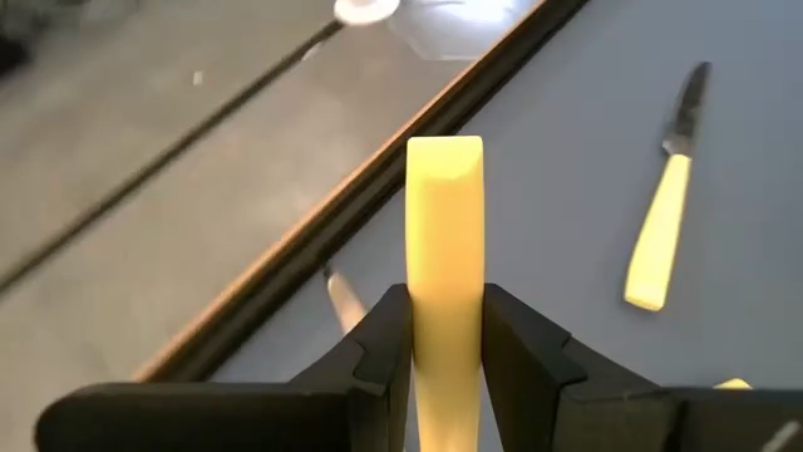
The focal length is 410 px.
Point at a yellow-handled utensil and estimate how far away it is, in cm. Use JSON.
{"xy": [444, 239], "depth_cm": 9.7}
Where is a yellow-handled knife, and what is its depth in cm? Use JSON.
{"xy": [663, 215], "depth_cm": 23.8}
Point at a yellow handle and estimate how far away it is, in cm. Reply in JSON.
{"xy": [444, 313], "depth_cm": 9.9}
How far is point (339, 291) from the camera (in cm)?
24.4
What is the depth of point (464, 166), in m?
0.095
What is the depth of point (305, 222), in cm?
25.3
